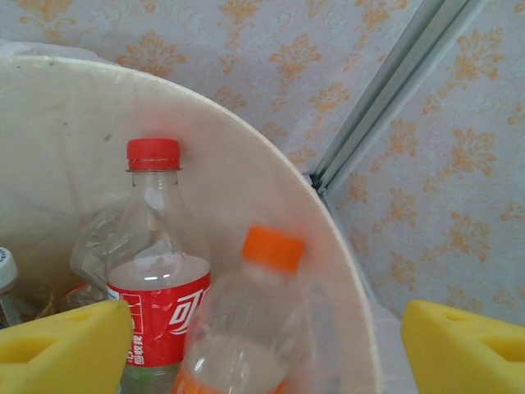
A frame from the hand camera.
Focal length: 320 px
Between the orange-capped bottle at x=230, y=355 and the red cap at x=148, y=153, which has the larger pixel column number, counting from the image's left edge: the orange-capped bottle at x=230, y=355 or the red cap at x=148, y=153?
The orange-capped bottle.
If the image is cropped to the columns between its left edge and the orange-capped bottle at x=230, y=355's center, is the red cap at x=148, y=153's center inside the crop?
Yes.
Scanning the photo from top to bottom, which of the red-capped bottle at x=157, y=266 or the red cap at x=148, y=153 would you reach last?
The red-capped bottle.
